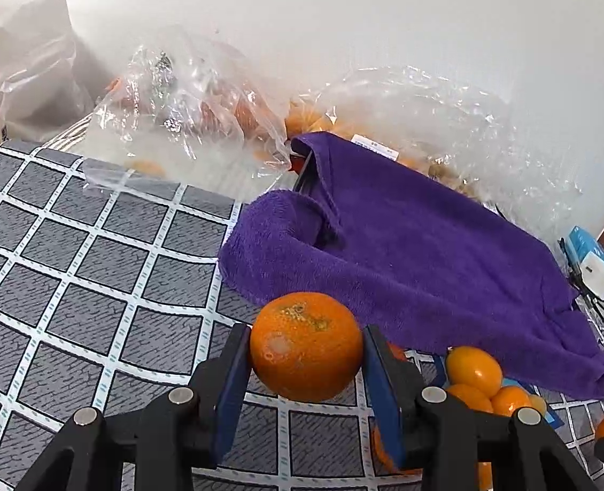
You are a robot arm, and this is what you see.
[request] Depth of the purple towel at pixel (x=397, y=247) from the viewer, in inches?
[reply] 10.6 in
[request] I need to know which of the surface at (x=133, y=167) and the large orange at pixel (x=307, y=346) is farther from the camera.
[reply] the surface at (x=133, y=167)
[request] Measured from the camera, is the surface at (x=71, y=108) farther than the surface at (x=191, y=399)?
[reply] yes
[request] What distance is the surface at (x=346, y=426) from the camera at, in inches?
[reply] 5.6 in
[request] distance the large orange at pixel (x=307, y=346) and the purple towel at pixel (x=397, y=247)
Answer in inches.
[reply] 7.4 in
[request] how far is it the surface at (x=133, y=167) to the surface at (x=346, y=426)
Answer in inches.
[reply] 8.9 in
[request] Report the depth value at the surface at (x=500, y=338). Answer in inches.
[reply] 7.1 in
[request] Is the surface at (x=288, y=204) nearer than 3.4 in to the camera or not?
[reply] no
